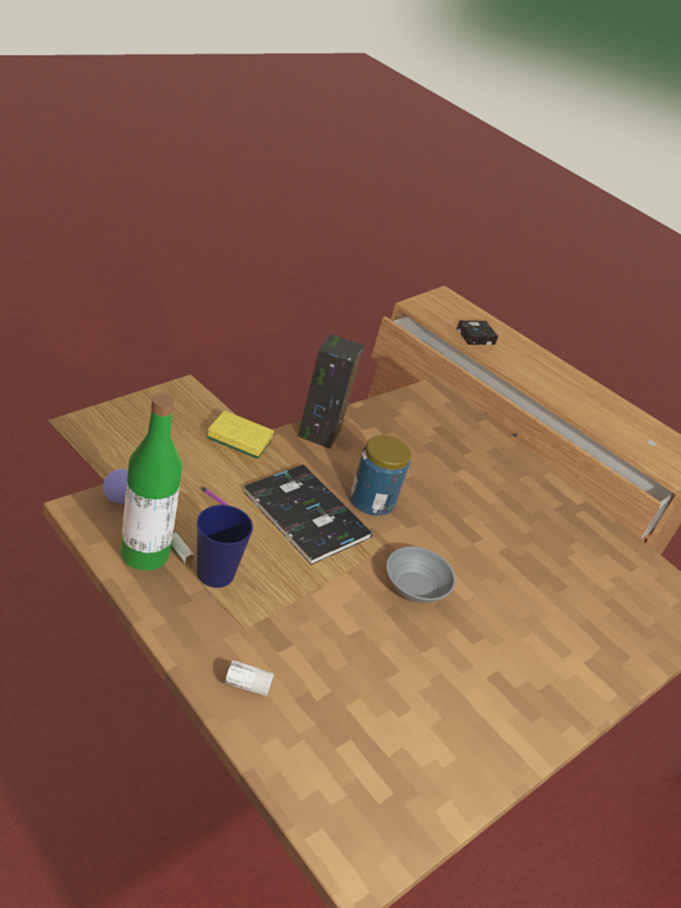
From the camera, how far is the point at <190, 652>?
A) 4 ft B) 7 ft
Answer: A) 4 ft
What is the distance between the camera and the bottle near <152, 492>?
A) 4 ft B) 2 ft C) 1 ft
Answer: A) 4 ft
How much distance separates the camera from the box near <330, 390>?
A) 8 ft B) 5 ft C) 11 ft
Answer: B) 5 ft
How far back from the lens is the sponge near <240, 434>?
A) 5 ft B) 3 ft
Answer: A) 5 ft
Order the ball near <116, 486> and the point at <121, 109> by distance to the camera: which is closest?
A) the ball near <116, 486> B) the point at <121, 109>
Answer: A) the ball near <116, 486>
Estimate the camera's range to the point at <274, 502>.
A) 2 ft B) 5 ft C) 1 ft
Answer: B) 5 ft
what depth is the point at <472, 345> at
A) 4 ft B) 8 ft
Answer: B) 8 ft
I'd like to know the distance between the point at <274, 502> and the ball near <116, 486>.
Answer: 1 ft
